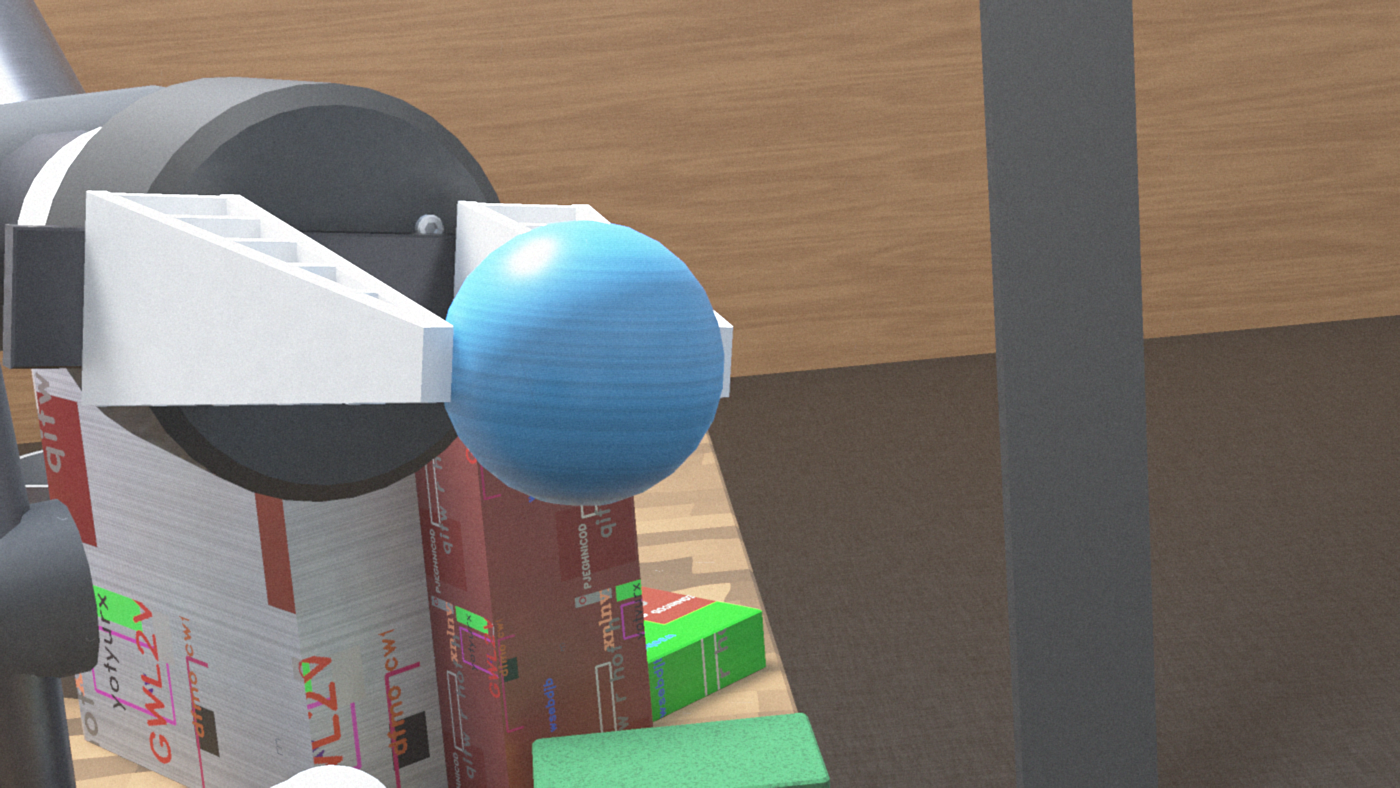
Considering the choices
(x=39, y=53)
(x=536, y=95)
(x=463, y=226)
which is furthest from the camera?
(x=536, y=95)

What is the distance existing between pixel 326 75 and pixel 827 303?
0.991 m

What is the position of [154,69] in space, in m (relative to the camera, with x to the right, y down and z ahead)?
(-0.955, -0.568, 4.224)

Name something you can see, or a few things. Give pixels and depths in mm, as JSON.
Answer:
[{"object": "ball", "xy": [583, 363], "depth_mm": 317}]

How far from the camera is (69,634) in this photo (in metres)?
0.771

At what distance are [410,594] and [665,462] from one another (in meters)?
0.548

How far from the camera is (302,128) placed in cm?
41.1

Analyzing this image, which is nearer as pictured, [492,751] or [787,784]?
[787,784]

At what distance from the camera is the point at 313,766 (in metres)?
0.845

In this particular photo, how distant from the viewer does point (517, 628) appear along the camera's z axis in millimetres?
846

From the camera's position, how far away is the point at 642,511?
124.3cm

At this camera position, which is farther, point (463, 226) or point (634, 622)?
point (634, 622)

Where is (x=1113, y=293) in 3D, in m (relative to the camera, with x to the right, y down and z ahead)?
(0.370, -0.090, 2.161)

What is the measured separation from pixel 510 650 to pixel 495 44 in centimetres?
350.6

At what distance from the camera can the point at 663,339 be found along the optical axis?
1.054ft

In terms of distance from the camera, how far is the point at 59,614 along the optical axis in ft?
2.516

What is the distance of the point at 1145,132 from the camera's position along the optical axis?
440.9cm

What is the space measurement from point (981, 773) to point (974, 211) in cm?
201.4
